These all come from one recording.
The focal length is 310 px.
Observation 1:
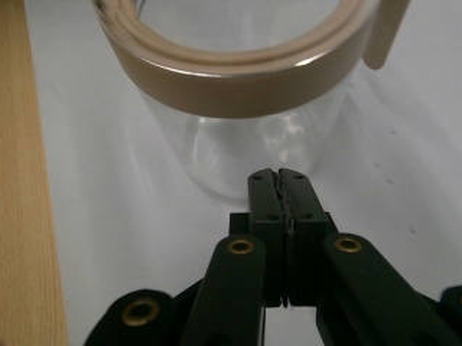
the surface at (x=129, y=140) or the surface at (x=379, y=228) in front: surface at (x=379, y=228)
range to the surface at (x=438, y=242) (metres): 0.139
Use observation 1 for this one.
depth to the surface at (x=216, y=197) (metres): 0.158
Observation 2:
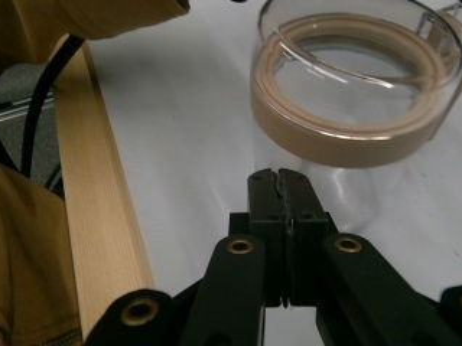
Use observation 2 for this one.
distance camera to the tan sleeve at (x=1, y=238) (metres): 0.196
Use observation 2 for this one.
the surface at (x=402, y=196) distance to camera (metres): 0.191
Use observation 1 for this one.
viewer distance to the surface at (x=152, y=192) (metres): 0.163
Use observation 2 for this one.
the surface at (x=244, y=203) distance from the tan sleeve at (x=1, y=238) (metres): 0.148
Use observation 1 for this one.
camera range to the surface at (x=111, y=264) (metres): 0.150
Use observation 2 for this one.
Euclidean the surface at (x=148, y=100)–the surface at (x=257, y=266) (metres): 0.221
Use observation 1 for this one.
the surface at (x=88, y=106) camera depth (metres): 0.189
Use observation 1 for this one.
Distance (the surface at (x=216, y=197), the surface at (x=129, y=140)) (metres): 0.060
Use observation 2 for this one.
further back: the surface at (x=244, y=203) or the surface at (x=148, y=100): surface at (x=148, y=100)
